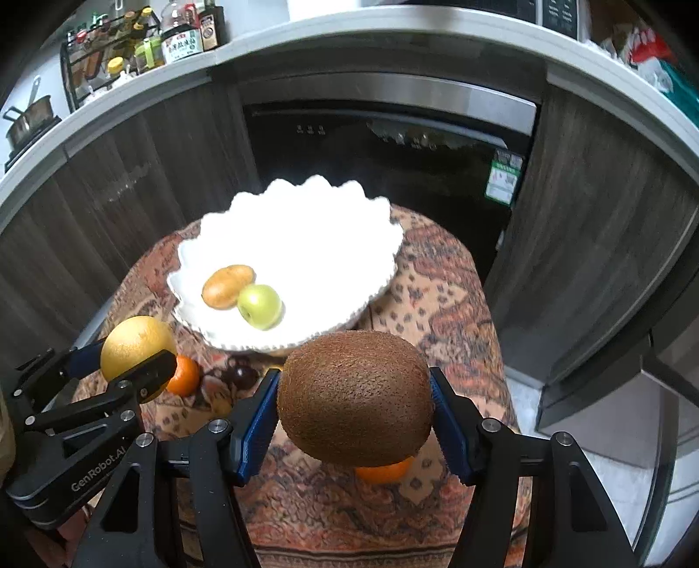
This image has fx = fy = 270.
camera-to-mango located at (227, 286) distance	11.6 inches
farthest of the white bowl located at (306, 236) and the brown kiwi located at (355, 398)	The white bowl
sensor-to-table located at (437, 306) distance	11.9 inches
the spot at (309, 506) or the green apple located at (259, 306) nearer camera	The spot at (309, 506)
